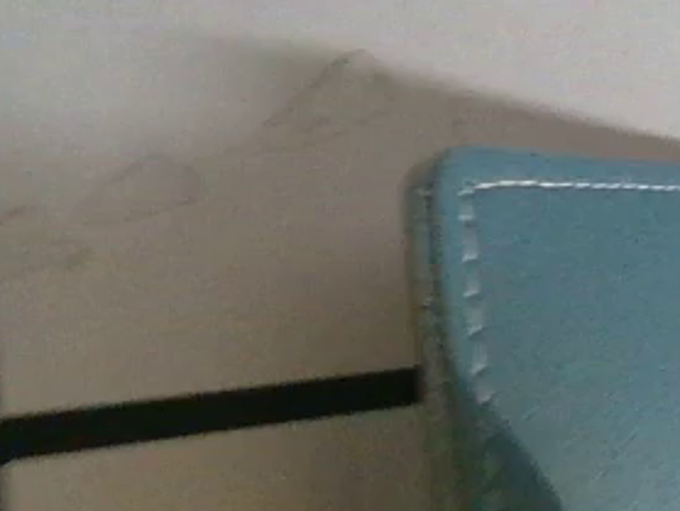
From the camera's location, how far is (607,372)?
9.7cm

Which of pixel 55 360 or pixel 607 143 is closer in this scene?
pixel 55 360

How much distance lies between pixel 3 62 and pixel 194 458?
0.038 meters

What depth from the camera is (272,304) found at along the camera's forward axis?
97 mm

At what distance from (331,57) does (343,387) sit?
0.110ft

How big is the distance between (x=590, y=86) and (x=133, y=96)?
52 millimetres

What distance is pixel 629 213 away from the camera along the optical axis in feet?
0.332

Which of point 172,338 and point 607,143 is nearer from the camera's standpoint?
point 172,338

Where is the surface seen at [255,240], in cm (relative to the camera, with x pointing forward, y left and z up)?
(9.6, 0.8, 0.1)

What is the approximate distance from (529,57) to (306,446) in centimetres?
5.0

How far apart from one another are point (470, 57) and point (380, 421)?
0.134 feet

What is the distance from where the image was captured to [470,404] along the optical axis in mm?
89

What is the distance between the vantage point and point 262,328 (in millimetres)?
96

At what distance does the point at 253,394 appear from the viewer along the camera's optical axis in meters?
0.095

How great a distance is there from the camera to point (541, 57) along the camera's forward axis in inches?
4.36

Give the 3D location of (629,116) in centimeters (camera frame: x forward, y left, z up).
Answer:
(11.5, -3.5, 1.7)

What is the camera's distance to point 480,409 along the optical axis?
0.294 ft

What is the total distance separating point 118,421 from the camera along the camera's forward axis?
0.297 feet

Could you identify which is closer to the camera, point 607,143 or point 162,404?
point 162,404

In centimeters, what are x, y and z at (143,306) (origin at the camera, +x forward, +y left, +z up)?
(9.2, 1.7, -0.5)
